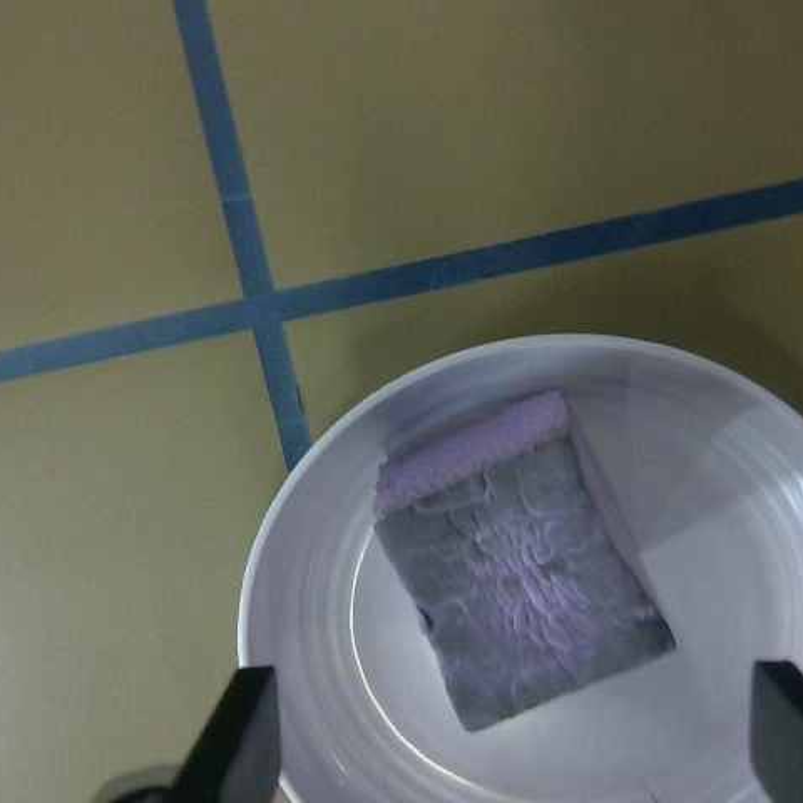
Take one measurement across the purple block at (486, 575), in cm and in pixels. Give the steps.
Physical size ≈ 5.1 cm
Opposite edges: (417, 607), (607, 520)
Apparent size = sqrt((607 - 417)^2 + (607 - 520)^2) = 209 px
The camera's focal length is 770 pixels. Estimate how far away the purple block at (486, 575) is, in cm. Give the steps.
Depth = focal length * physical size / apparent size = 770 * 5.1 / 209 = 18.8 cm
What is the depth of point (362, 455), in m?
0.231
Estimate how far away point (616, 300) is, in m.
0.234
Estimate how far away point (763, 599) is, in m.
0.245
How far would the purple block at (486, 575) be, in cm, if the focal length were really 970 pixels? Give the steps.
Depth = focal length * physical size / apparent size = 970 * 5.1 / 209 = 23.7 cm
